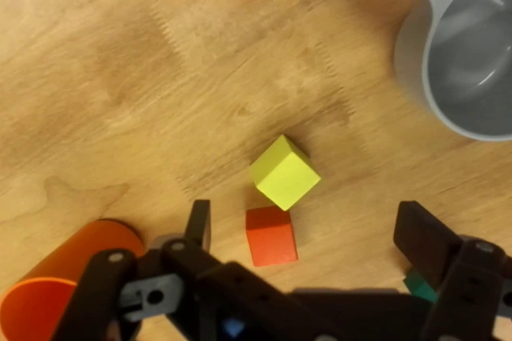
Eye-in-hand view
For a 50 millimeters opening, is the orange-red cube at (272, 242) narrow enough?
yes
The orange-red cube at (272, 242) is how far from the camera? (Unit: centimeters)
The orange-red cube at (272, 242) is at a depth of 24.5 centimeters.
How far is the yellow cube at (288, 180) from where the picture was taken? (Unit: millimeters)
The estimated depth of the yellow cube at (288, 180) from the camera is 222 millimeters.
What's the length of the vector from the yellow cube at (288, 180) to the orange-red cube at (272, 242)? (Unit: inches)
The orange-red cube at (272, 242) lies at a distance from the yellow cube at (288, 180) of about 2.0 inches.
